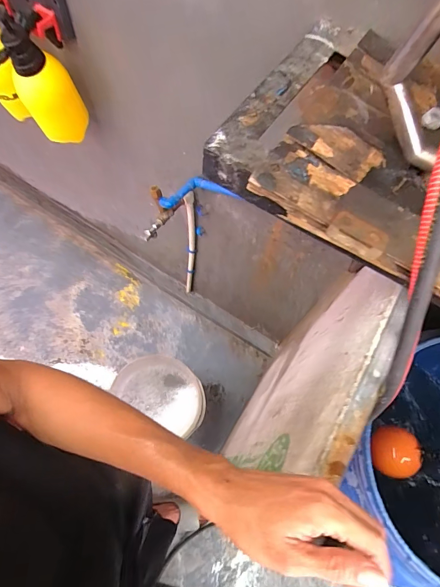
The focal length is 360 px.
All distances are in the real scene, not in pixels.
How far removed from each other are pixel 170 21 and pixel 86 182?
2.419 ft

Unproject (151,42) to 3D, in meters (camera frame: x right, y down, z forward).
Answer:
(-0.152, -0.540, 0.822)

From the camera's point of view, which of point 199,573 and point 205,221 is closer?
point 205,221

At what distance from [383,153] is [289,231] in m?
0.526

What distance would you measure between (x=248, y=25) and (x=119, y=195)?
2.408ft

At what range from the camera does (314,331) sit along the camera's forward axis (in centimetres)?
83.9

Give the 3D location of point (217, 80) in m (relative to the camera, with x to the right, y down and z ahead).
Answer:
(-0.008, -0.474, 0.851)

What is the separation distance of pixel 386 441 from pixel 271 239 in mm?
582

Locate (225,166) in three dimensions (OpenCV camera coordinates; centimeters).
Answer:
(0.5, -14.9, 44.1)

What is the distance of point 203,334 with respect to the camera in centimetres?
159.2

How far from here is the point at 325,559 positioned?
0.246 metres

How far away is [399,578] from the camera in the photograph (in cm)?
53.6

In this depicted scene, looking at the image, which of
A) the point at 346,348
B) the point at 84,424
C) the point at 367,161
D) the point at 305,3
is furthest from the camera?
the point at 305,3

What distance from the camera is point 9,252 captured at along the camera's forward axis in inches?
66.03

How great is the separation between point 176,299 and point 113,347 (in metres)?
0.353

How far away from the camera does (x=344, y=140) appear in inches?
17.54

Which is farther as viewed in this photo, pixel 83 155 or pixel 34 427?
pixel 83 155

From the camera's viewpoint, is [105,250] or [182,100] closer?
[182,100]

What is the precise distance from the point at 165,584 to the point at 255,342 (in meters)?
0.982

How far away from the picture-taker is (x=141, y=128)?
101.8 centimetres

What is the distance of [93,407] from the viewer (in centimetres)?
34.0

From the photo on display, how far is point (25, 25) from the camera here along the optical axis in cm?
75.9

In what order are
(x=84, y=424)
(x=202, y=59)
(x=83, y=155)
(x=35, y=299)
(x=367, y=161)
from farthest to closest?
(x=35, y=299), (x=83, y=155), (x=202, y=59), (x=367, y=161), (x=84, y=424)
